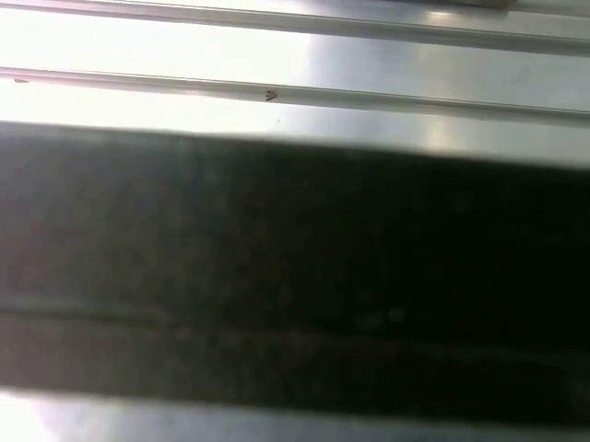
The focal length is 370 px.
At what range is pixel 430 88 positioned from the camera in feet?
0.66

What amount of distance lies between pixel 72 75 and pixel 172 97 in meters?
0.06

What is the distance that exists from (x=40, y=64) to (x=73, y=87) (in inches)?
0.86

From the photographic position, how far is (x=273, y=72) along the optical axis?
7.80 inches

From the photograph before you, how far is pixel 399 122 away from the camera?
19.8 cm

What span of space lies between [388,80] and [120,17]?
5.95 inches

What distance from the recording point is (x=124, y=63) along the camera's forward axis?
19.6 centimetres

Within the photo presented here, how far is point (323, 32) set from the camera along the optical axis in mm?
199

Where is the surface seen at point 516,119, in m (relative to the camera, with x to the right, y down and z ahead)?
(0.124, -0.059, 0.201)

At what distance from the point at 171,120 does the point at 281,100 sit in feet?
0.20

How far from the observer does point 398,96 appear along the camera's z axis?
0.650 feet

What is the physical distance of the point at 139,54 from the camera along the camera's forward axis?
196mm

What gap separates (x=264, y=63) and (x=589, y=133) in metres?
0.18

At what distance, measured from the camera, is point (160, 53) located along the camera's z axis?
19.7 centimetres

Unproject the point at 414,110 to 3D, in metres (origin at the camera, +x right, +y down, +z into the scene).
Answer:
(0.067, -0.063, 0.200)

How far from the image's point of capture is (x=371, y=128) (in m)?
0.20

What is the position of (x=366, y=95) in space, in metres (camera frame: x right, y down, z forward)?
(0.040, -0.071, 0.199)

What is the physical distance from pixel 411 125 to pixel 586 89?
0.10 m
